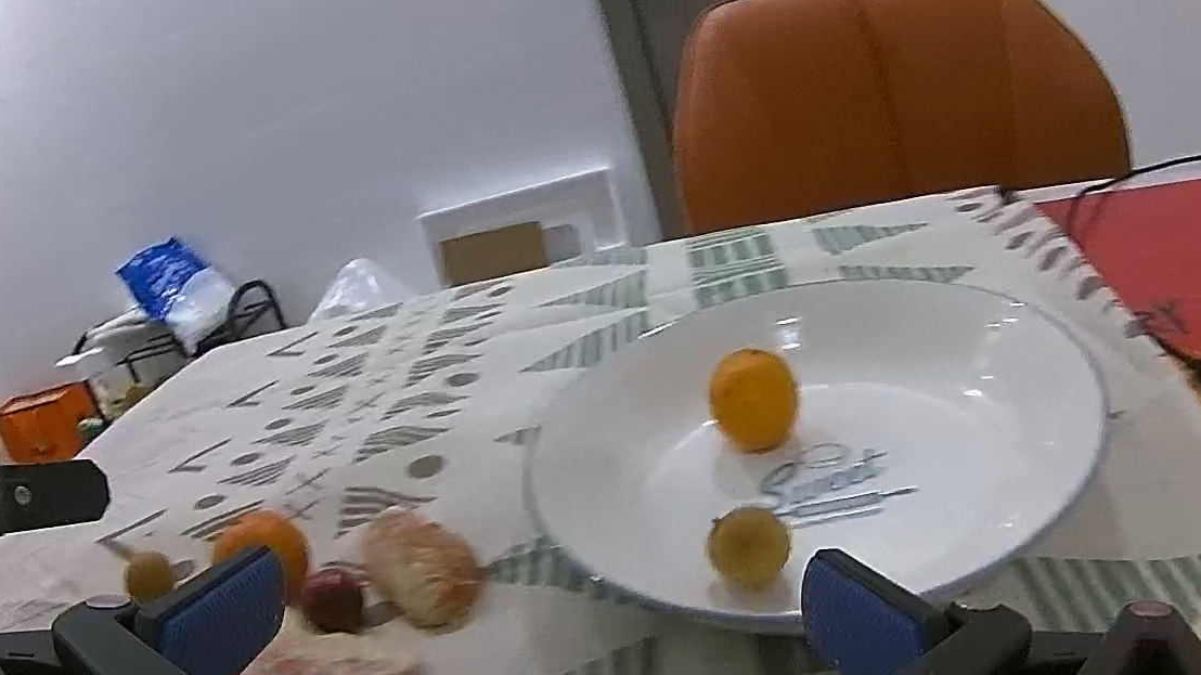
(1) Ignoring how they appear in the image, which is smaller: the small orange @ (753, 393) or the small yellow fruit @ (747, 550)?
Solution: The small yellow fruit.
(2) Taking the plate @ (952, 413) as the reference point, is the small orange @ (753, 393) to the right or to the left in the picture?
Solution: Left.
(3) Pretend the robot grabs the plate @ (952, 413) and brings it to the small yellow fruit @ (747, 550). Does the gripper carry it left or right in the frame?
Solution: Left.
